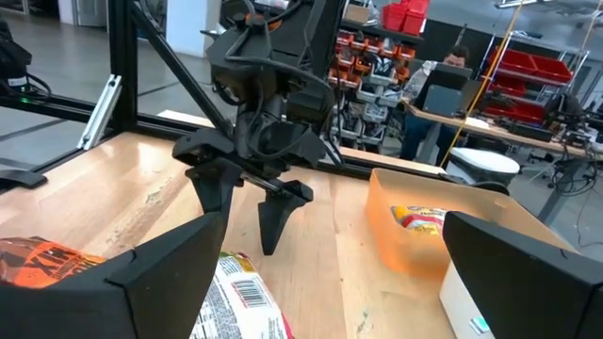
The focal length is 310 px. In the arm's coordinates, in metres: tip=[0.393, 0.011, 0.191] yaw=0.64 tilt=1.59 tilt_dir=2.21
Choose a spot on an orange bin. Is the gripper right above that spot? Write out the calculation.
Orange bin: at (413, 253)
Where the gripper would land: below the picture
Error right in the picture ~ 0.156 m
Error up in the picture ~ 0.223 m
Picture right, in the arm's axes = (cos(yaw), sin(yaw)) = (cos(0.64), sin(0.64)) = (0.802, 0.597)
Picture up, in the arm's axes = (-sin(yaw), cos(yaw)) = (-0.597, 0.802)
Move = error right * picture right + error up * picture up = 0.156 * (0.802, 0.597) + 0.223 * (-0.597, 0.802) = (-0.008, 0.272) m
New position = tip + move = (0.393, 0.011) + (-0.008, 0.272) = (0.385, 0.283) m
Length of the move = sqrt((-0.008)**2 + 0.272**2) = 0.272 m
Lined up (within 0.02 m)? 0.272 >= 0.02, so no
